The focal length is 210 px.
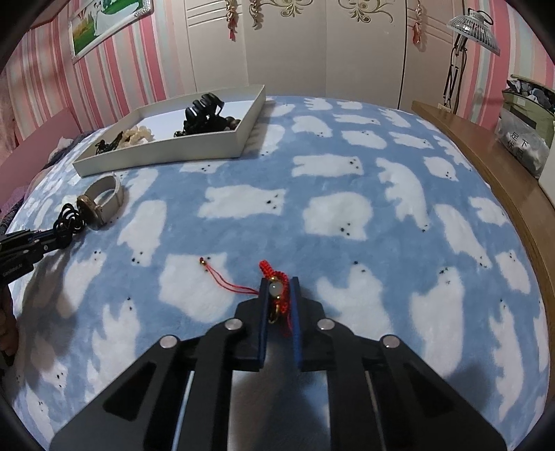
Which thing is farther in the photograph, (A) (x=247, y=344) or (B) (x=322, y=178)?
(B) (x=322, y=178)

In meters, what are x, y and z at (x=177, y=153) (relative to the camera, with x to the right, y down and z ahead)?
(-0.122, -0.090, 0.228)

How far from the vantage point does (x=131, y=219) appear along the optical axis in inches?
6.88

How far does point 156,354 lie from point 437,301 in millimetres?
160

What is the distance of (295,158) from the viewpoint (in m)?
0.222

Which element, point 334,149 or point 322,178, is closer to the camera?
point 322,178

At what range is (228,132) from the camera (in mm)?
206

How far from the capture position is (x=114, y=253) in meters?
0.148

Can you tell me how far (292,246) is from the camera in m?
0.147

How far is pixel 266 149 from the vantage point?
0.241 meters

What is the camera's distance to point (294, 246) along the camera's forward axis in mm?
147

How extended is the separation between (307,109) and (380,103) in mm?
887

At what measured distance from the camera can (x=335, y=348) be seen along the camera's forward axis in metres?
0.064

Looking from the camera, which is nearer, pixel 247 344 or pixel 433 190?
pixel 247 344

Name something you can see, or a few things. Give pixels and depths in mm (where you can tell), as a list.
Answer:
- lamp [473,24]
- wooden board [486,166]
- pale bead [276,288]: 112 mm

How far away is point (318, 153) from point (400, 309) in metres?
0.180

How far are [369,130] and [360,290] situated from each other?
0.792ft

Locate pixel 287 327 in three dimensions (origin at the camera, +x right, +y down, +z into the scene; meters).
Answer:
(0.005, 0.055, 0.110)
